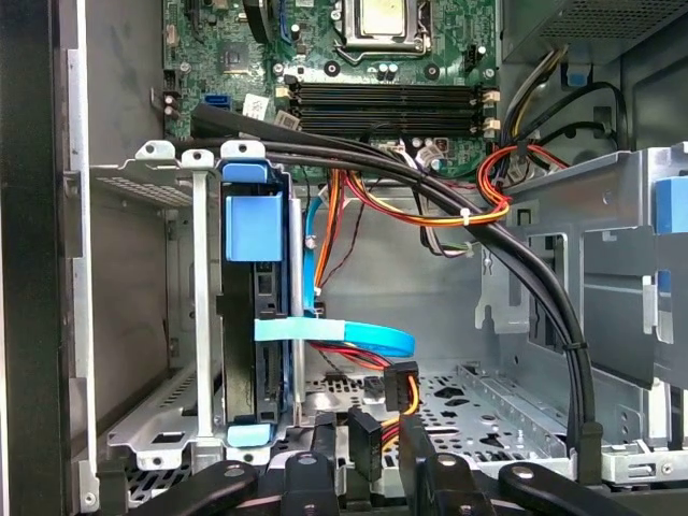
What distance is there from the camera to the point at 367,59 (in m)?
0.31

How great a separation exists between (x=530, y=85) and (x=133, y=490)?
0.34m

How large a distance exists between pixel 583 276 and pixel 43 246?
24.3 centimetres

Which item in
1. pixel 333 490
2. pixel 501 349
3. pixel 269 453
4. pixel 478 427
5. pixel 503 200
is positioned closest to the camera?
pixel 333 490

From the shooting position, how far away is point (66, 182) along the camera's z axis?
0.498ft

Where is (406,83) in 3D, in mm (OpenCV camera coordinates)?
(46, -134, 314)

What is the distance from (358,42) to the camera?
30.6 cm

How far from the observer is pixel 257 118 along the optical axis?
9.33 inches

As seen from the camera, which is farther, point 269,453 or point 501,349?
point 501,349

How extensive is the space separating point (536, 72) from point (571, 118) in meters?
0.05

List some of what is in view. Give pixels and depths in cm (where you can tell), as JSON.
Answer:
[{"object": "blue ribbon cable", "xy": [355, 337]}, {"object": "silver cage", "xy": [141, 183]}, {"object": "black plug", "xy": [399, 390], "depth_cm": 18.7}, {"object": "disk", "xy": [239, 344], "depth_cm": 17.4}]

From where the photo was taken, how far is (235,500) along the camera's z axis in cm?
9.4

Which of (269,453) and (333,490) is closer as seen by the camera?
(333,490)

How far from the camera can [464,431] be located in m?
0.22

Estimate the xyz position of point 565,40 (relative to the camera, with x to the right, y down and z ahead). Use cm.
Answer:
(15.6, -15.7, 29.5)

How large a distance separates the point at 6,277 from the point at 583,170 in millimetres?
252

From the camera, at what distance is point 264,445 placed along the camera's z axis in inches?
6.72

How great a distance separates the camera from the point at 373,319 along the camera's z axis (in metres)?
0.33
